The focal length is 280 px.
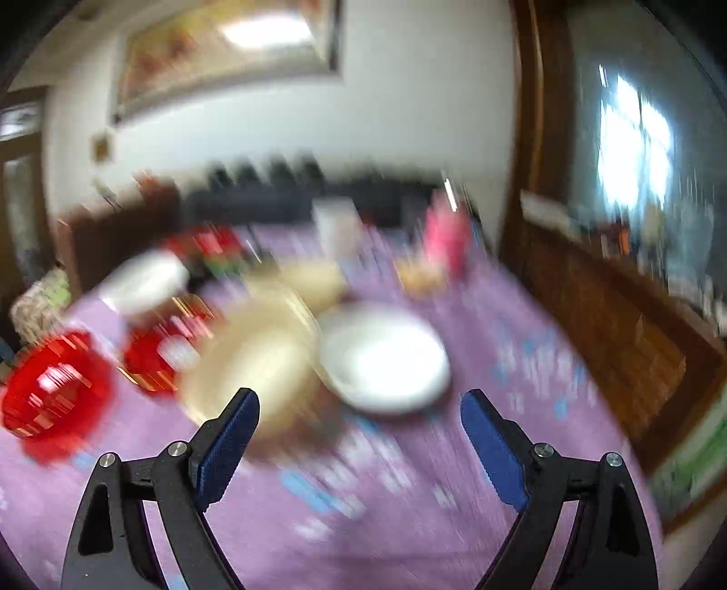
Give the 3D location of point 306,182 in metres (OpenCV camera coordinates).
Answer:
(-0.289, -0.718, 1.389)

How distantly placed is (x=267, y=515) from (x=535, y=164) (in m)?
1.604

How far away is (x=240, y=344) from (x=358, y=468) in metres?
0.168

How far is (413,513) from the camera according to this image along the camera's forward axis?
0.161m

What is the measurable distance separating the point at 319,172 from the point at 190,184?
33.98 inches

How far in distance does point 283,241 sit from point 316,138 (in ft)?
4.033

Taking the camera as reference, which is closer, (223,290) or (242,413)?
(242,413)

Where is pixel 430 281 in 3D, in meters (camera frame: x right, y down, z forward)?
(0.124, -0.056, 0.470)

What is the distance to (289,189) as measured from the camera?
1383 millimetres

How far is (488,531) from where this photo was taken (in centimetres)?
14.1

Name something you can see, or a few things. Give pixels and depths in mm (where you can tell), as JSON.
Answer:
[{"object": "cream bowl", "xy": [255, 363]}, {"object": "white dish", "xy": [385, 359], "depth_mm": 304}]

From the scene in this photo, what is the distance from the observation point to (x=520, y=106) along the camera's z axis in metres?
1.058

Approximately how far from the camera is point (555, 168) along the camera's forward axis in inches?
41.19

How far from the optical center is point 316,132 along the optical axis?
142.5 cm

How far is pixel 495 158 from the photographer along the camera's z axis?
1.486 m

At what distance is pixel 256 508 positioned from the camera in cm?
15.6

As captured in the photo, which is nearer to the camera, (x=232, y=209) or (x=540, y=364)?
(x=540, y=364)

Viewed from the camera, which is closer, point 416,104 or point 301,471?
point 301,471
